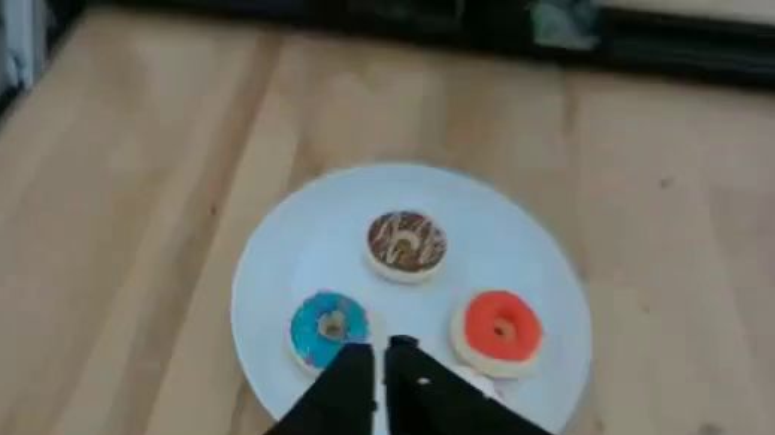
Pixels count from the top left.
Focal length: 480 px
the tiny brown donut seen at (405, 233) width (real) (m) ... 0.044
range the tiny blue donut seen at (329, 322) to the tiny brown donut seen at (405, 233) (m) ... 0.069
